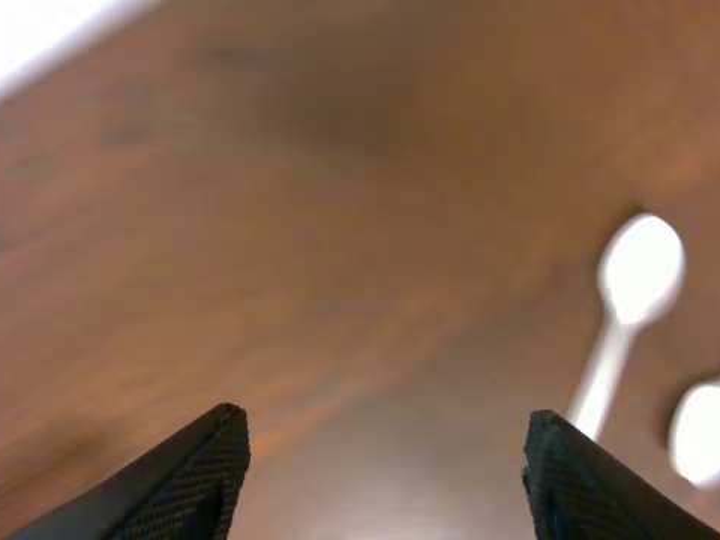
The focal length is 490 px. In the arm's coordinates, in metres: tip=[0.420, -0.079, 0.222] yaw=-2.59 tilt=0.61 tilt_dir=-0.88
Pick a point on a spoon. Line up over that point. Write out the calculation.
Spoon: at (644, 257)
Spot straight below the gripper: (418, 383)
Offset right in the picture: about 0.146 m
Offset up in the picture: about 0.081 m
Picture right, in the arm's axes = (cos(yaw), sin(yaw)) = (cos(-2.59), sin(-2.59)) = (-0.852, -0.524)
Picture up, in the arm's axes = (-sin(yaw), cos(yaw)) = (0.524, -0.852)
Move = offset right * picture right + offset up * picture up = 0.146 * (-0.852, -0.524) + 0.081 * (0.524, -0.852) = (-0.082, -0.146) m
Target = tip + move = (0.420, -0.079) + (-0.082, -0.146) = (0.338, -0.225) m
Distance to move = sqrt((-0.082)^2 + (-0.146)^2) = 0.167 m
Lined up before the move (within 0.02 m)? 0.167 >= 0.02, so no
